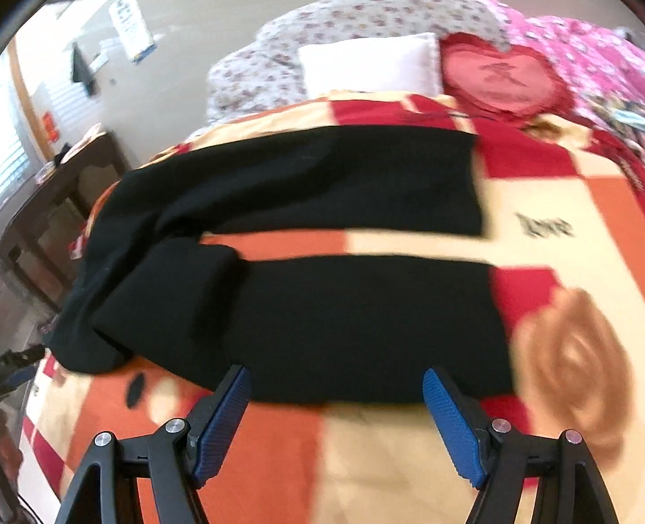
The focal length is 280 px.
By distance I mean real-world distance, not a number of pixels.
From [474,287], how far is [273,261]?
0.155 meters

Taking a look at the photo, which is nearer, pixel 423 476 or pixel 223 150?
pixel 423 476

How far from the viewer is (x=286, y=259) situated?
22.6 centimetres

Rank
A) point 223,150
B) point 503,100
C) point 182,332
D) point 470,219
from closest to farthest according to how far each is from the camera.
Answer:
point 182,332 → point 470,219 → point 223,150 → point 503,100

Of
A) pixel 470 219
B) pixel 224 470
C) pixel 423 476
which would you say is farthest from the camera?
pixel 470 219

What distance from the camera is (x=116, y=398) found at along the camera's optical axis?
0.562ft

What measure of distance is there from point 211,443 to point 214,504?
99 millimetres

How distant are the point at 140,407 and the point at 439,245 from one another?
27.4 centimetres

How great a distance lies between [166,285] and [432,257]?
0.206 meters

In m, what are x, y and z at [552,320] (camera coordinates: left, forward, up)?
(-0.155, 0.134, -0.033)

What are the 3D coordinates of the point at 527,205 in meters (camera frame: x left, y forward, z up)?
(-0.191, 0.204, 0.061)

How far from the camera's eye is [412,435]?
0.115 metres

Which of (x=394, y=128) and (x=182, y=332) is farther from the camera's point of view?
(x=394, y=128)

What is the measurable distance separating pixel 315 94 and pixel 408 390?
781mm

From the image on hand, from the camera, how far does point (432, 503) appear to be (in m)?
0.086

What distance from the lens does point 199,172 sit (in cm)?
29.1

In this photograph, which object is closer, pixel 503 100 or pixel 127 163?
pixel 503 100

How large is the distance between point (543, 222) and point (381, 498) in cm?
25.2

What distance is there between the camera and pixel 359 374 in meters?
0.138

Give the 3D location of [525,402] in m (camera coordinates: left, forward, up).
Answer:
(-0.114, 0.107, -0.074)

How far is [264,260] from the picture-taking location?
24.1 cm

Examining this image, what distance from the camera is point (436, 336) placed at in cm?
13.9

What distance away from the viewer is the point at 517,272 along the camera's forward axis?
16.9 centimetres
